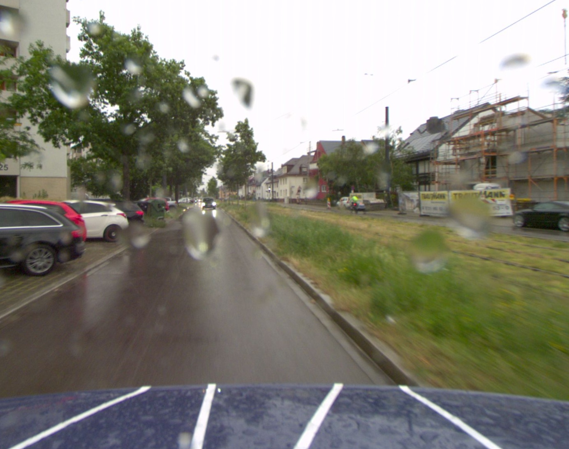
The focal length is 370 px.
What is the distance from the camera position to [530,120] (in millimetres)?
33122

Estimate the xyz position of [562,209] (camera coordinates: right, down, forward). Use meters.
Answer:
(11.39, -0.75, 18.61)

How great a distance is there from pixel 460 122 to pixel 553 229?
69.3 ft

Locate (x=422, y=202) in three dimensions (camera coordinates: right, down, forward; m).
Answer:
(10.00, -1.83, 31.40)

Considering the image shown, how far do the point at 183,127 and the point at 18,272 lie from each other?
13.7m

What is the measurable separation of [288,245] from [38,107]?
44.8 ft

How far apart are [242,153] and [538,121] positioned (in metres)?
21.5

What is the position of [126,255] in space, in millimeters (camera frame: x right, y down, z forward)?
(-4825, 954, 10639)

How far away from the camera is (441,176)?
4419cm

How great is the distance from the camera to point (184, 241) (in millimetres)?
13817

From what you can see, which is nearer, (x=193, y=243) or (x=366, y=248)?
(x=366, y=248)

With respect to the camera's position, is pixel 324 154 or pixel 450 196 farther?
pixel 324 154

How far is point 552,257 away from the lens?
1124 centimetres

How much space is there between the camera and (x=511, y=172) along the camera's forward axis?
35162mm

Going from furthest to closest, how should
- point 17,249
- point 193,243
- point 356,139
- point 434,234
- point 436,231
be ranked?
point 356,139 → point 436,231 → point 434,234 → point 193,243 → point 17,249

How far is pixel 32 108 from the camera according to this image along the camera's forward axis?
13.4 m

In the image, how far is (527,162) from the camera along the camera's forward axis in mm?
33610

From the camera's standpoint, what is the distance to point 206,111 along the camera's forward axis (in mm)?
18010

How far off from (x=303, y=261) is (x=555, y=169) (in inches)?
1170

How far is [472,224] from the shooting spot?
80.4 feet

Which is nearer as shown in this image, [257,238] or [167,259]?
[167,259]

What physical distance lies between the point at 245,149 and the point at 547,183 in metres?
22.5

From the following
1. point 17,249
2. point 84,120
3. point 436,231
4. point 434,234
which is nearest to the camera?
point 17,249
